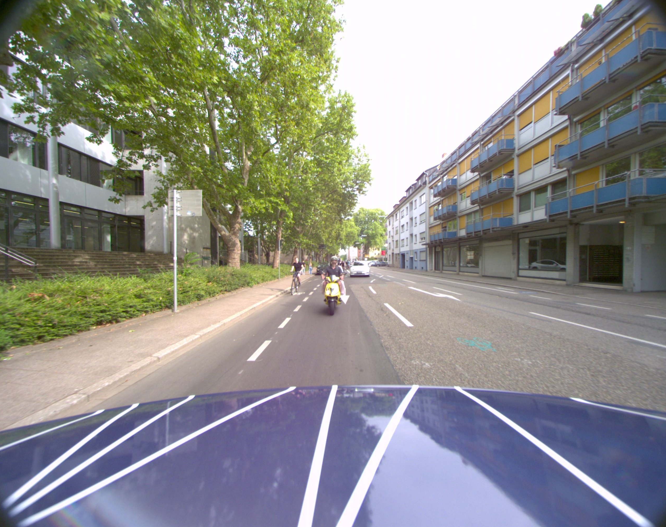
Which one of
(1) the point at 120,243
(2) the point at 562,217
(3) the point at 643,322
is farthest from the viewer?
(1) the point at 120,243

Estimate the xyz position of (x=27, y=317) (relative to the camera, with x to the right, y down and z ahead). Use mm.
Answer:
(-5117, 913, 4045)

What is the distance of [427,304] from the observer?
858 cm

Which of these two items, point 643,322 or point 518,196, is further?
point 518,196

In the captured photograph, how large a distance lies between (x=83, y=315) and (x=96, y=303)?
477 millimetres

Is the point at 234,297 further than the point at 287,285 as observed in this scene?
No

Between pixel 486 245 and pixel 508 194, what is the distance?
14.9 feet

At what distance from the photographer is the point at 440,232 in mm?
29216

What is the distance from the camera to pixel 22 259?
9846 millimetres

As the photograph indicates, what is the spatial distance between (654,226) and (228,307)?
57.0 feet

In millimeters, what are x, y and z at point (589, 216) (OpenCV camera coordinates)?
(11792, -2176, 10862)

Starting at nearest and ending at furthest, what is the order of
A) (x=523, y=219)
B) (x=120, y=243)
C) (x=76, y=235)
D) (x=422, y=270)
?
(x=523, y=219), (x=76, y=235), (x=120, y=243), (x=422, y=270)

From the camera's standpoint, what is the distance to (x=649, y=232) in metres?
10.1

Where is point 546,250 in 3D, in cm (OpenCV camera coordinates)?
(1853, -113, 2047)

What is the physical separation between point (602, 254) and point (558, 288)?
281 cm

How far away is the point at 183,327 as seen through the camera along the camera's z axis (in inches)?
234

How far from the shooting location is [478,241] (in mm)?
21557

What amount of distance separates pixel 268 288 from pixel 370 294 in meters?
6.33

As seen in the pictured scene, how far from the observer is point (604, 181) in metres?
11.2

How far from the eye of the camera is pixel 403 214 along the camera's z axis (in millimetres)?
46241

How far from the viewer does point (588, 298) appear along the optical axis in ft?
32.8

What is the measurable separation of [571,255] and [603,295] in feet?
10.3
